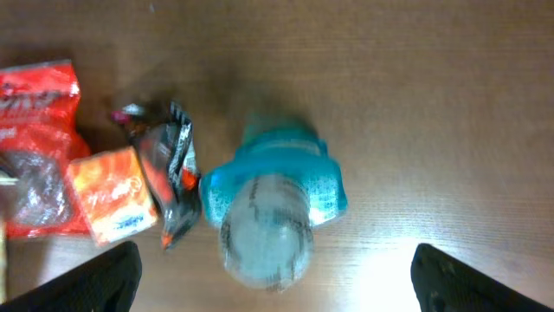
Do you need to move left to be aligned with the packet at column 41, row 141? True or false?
True.
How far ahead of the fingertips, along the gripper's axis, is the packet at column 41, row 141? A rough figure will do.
Approximately 15 cm.
